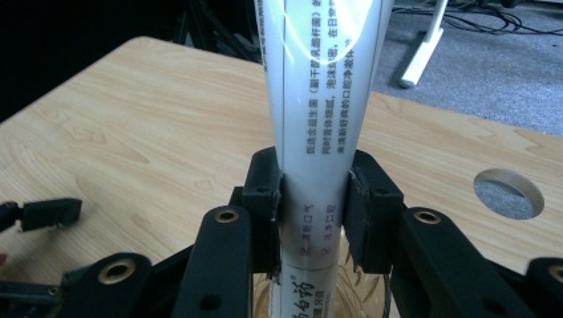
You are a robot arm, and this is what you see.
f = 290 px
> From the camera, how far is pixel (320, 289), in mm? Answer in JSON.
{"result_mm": 97}
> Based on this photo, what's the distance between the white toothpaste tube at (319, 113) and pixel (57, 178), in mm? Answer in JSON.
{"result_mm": 337}
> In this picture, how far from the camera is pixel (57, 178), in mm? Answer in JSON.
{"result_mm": 304}
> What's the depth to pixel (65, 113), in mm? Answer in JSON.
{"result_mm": 372}
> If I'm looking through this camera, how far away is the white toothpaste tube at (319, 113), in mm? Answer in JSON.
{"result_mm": 77}
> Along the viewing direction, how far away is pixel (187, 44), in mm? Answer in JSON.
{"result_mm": 1474}
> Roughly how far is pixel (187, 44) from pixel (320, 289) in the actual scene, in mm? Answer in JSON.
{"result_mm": 1592}
